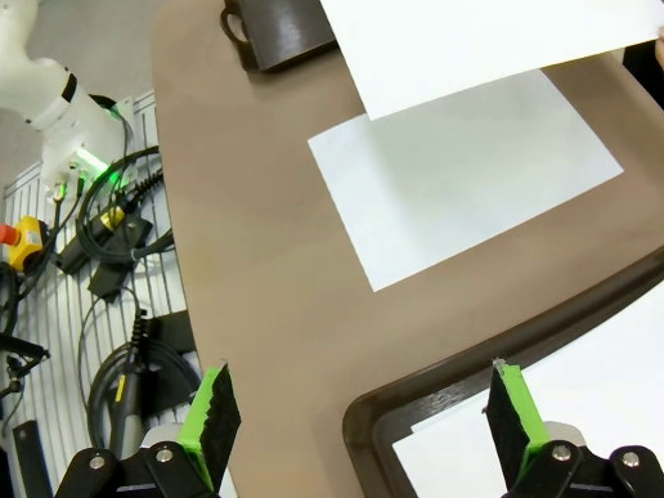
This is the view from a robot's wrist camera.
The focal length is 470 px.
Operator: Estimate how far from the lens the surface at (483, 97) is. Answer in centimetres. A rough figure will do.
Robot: 50 cm
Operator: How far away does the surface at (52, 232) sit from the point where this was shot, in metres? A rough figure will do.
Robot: 0.76 m
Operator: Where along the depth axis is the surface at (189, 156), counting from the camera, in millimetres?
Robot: 586 mm
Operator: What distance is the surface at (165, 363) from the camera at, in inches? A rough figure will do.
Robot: 24 in
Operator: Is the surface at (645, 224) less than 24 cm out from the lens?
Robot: no
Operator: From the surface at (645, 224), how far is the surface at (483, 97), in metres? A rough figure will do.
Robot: 0.24 m
